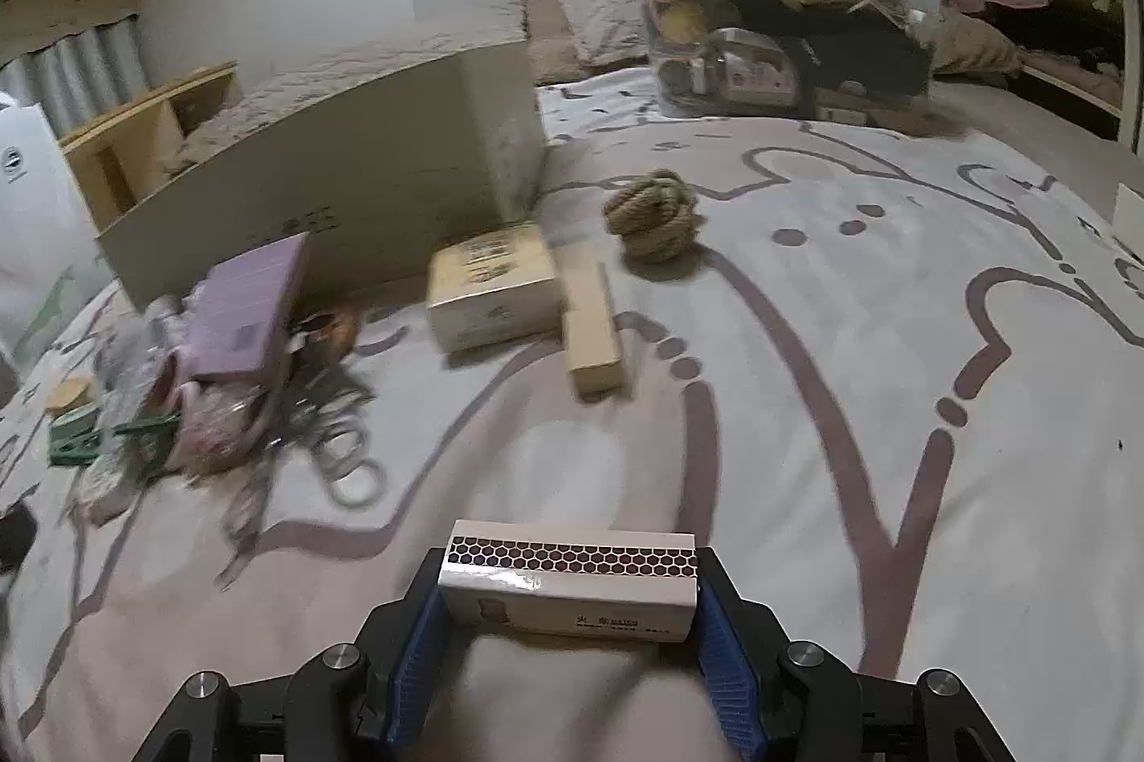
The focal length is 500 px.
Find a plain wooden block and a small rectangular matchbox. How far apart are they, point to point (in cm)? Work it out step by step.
Plain wooden block: pixel (591, 331), depth ≈ 17.8 cm
Small rectangular matchbox: pixel (567, 583), depth ≈ 9.9 cm
Offset in the image plane ≈ 6.9 cm
Depth offset = 17.8 − 9.9 = 7.9 cm
Total distance = √(offset in the image plane² + depth offset²) = √(6.9² + 7.9²) = 10.5 cm
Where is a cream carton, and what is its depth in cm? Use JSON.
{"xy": [490, 286], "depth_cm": 18.5}
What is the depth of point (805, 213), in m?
0.25
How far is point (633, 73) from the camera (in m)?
0.60
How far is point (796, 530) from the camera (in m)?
0.12
